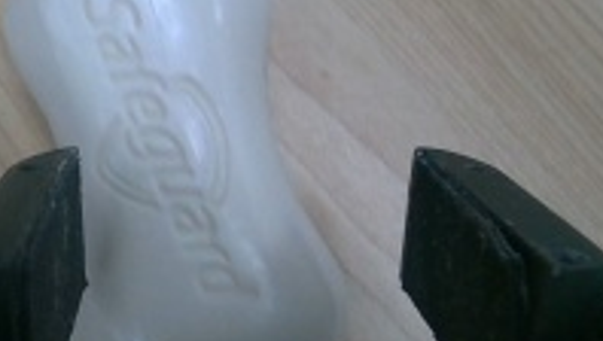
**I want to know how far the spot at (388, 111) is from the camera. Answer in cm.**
14.7 cm from the camera.

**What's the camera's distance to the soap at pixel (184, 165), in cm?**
It's 11.1 cm away.

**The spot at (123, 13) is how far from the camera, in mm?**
110 mm, roughly.

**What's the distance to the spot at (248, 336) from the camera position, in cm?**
Maybe 11.2 cm.

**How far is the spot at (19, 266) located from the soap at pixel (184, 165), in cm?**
About 4.9 cm, straight-line.

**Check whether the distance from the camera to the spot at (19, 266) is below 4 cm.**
no

